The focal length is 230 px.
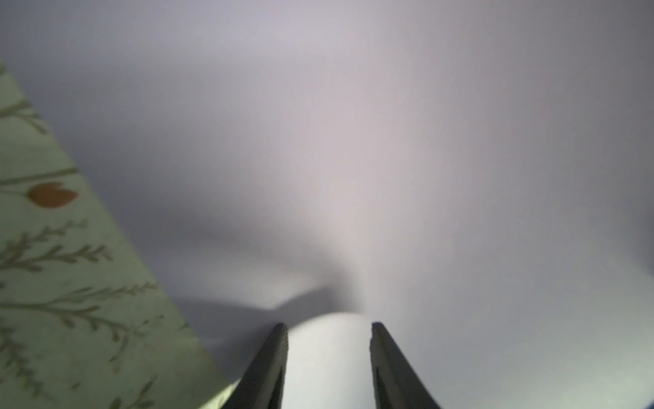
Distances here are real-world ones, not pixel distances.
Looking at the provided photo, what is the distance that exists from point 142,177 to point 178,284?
3.4 centimetres

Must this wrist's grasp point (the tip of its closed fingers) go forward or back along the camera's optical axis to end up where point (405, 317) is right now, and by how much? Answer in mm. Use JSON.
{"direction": "forward", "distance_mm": 47}

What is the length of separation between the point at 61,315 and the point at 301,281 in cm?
7.2

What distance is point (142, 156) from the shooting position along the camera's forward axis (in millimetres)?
66

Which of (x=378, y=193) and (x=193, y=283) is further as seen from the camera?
(x=378, y=193)

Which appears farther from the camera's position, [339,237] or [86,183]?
[339,237]

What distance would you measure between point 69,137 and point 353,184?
92 mm

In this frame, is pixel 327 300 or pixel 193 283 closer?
pixel 193 283

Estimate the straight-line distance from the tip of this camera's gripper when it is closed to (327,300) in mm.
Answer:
15

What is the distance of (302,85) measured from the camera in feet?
0.281

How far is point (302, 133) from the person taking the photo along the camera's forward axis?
0.089 m

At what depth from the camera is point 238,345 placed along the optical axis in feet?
0.292

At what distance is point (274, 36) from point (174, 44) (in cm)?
3.1

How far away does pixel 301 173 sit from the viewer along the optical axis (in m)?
0.092

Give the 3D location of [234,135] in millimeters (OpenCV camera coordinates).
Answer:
(-31, -22, 78)

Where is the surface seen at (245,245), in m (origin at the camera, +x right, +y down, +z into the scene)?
(-0.030, 0.015, 0.085)

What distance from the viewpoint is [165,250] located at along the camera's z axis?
7.3cm

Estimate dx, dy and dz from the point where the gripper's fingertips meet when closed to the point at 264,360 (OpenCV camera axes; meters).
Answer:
(-0.020, -0.004, -0.022)

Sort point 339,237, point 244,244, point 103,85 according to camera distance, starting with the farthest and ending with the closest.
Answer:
point 339,237 → point 244,244 → point 103,85

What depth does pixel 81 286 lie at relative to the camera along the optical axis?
6.3 cm

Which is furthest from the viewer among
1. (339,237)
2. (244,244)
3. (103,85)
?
(339,237)

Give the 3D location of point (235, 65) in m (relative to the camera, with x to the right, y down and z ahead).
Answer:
(-0.029, -0.042, 0.075)

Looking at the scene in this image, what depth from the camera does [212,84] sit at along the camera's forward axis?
0.072 metres

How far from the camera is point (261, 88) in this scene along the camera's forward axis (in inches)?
3.12

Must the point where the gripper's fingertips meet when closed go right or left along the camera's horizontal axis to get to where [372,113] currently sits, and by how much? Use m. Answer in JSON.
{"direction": "right", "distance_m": 0.021}

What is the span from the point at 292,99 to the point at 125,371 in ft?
0.327

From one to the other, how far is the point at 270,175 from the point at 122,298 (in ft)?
0.187
